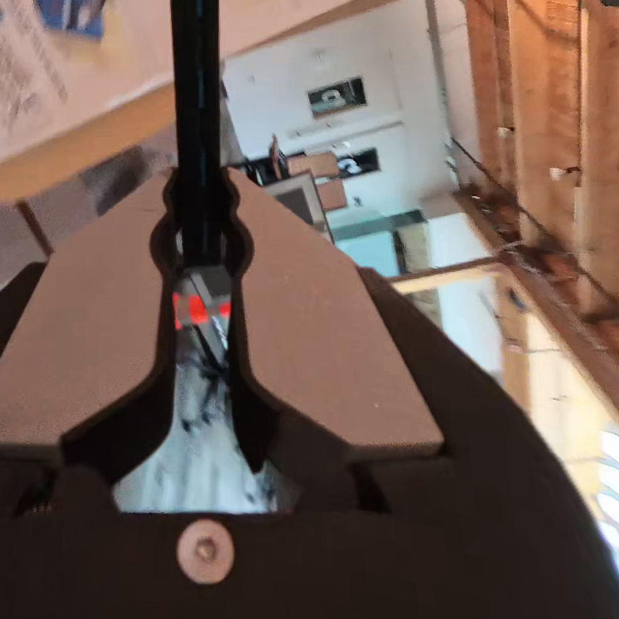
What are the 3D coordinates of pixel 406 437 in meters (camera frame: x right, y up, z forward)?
(0.011, -0.016, 0.074)

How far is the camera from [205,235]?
0.129 meters

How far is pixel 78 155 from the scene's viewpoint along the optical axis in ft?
1.308

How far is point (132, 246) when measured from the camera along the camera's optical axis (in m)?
0.094

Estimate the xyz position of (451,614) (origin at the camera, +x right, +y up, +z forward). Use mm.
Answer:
(12, -27, 56)

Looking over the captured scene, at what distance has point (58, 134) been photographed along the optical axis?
375mm

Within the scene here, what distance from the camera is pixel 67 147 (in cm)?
39.0

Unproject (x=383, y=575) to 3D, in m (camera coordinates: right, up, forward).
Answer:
(0.006, -0.025, 0.056)

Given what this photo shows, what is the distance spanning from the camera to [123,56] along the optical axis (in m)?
0.375

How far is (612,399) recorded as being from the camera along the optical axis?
4967 mm

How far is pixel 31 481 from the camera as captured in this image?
59mm

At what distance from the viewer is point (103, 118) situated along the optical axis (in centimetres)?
39.4
